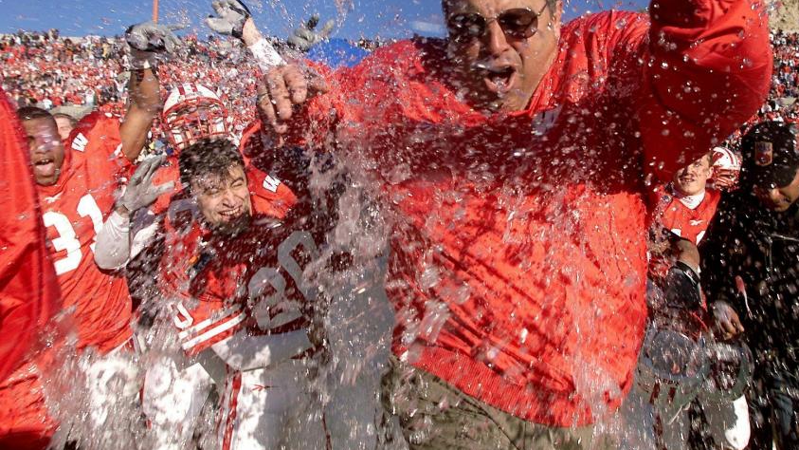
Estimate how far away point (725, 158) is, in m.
4.133
